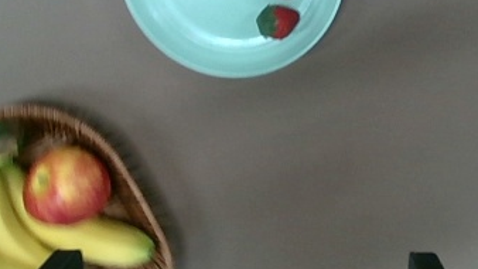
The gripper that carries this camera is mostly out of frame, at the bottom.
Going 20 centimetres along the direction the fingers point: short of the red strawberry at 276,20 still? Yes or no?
Yes
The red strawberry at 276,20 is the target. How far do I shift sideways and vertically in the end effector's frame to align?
Right 0.4 centimetres; up 6.5 centimetres
